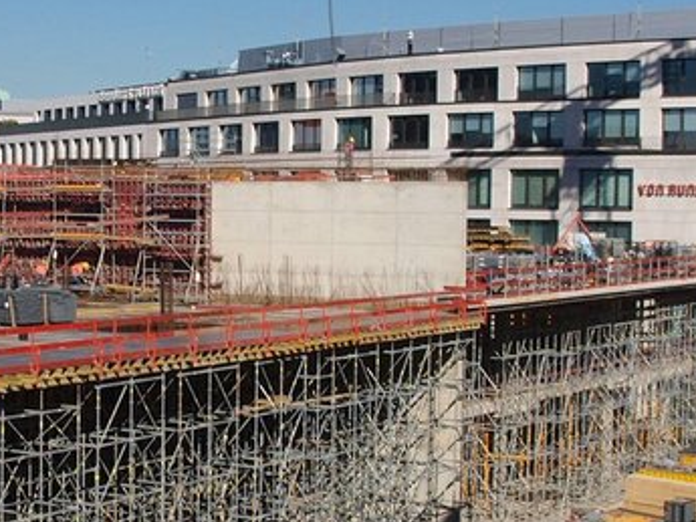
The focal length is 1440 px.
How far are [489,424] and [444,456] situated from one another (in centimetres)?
281

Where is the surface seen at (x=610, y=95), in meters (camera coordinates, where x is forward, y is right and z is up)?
(68.19, 11.83, 7.63)

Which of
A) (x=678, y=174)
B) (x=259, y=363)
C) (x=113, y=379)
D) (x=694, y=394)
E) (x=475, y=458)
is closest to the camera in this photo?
(x=113, y=379)

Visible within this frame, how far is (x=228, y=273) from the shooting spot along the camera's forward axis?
145 ft

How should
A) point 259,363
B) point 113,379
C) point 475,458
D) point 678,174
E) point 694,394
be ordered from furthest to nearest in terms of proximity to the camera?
point 678,174, point 694,394, point 475,458, point 259,363, point 113,379

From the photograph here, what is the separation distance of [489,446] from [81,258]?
2088cm

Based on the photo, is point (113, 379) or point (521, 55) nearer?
point (113, 379)

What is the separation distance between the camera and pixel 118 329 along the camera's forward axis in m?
26.2

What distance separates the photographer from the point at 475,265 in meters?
49.5

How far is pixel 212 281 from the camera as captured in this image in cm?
4478

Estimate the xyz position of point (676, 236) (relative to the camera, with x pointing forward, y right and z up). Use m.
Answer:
(66.81, 14.35, 1.15)

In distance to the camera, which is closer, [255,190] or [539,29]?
[255,190]

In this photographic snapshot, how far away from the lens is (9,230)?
179 feet

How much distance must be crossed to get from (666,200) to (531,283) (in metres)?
26.1

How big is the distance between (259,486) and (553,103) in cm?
4370

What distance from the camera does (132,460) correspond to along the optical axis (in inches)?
974

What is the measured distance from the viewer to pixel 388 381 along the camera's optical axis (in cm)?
3551

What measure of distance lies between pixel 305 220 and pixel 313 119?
111 ft

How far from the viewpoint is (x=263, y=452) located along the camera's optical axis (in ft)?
98.8

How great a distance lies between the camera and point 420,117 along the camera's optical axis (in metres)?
73.1

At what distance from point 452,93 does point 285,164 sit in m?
8.99

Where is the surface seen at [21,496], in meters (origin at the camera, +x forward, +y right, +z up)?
(23.06, -5.27, -3.83)
